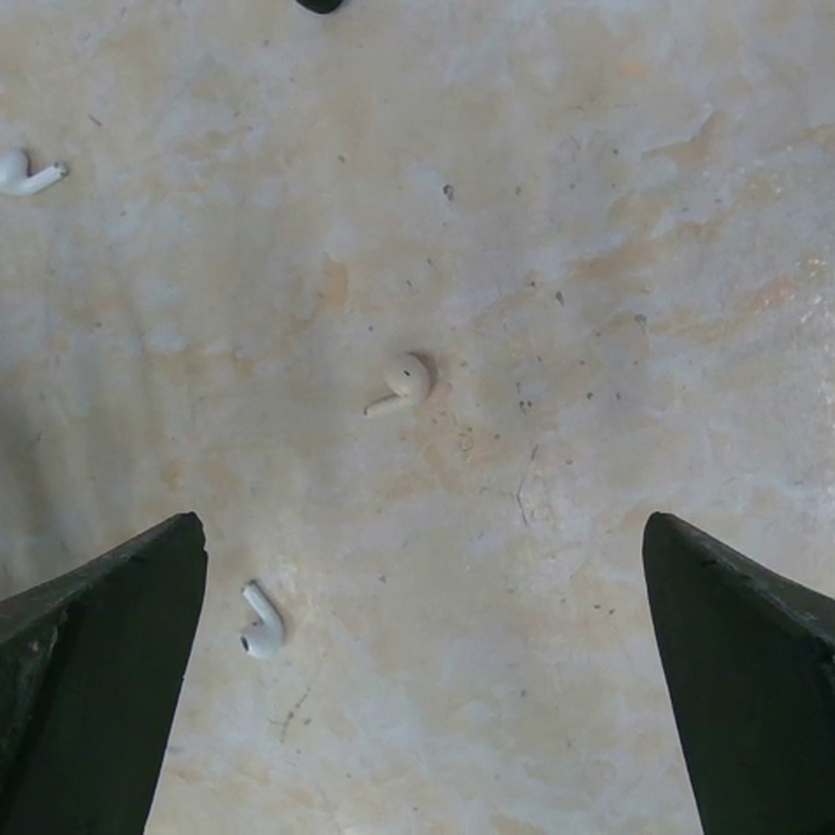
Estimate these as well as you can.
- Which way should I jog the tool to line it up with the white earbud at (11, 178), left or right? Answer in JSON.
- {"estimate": "left"}
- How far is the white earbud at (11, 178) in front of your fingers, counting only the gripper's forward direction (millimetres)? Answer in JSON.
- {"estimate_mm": 204}
